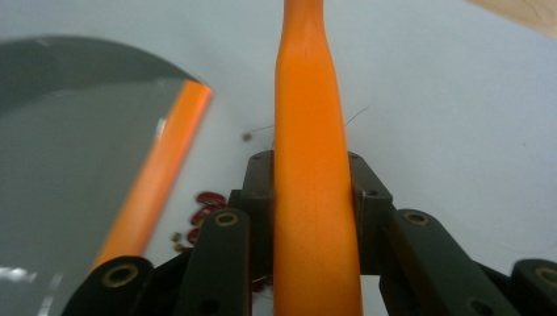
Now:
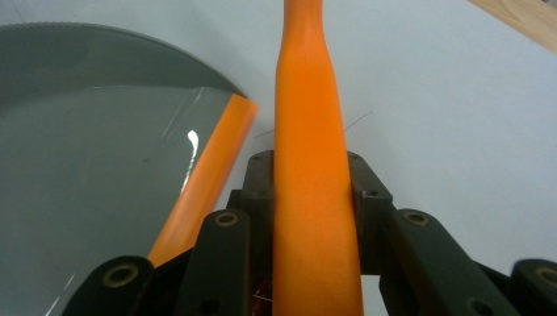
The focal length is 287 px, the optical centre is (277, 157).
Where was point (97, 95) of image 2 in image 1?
[69, 101]
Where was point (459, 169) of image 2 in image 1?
[399, 121]
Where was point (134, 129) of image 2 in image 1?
[102, 125]
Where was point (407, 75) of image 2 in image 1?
[349, 46]
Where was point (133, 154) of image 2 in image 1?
[102, 146]
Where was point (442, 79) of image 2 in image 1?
[382, 45]
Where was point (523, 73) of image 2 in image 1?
[459, 29]
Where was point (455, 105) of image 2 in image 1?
[394, 66]
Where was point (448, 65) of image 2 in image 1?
[388, 32]
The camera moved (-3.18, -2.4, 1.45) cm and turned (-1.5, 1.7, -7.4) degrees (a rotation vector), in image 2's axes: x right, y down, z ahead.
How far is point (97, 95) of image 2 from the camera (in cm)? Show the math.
Same point in image 1: (69, 101)
Lens distortion: small
Corrected for the turn = (69, 101) rotated by (1.5, -1.7, 7.4) degrees = (64, 64)
Parallax in x = 64 - 97 = -33 px
Pixels from centre = 64 - 277 = -213 px
Depth = (focal length * move right - pixels from centre * move ahead) / parallax = (287 * (-3.18) - (-213) * 1.45) / (-33) = (-912.66 - (-308.85)) / (-33) = -603.81 / (-33) = 18.3 cm
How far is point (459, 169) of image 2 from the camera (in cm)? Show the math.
Same point in image 1: (399, 121)
Lens distortion: small
Corrected for the turn = (399, 121) rotated by (1.5, -1.7, 7.4) degrees = (393, 129)
Parallax in x = 393 - 459 = -66 px
Pixels from centre = 393 - 277 = 116 px
Depth = (focal length * move right - pixels from centre * move ahead) / parallax = (287 * (-3.18) - 116 * 1.45) / (-66) = (-912.66 - 168.2) / (-66) = -1080.86 / (-66) = 16.4 cm
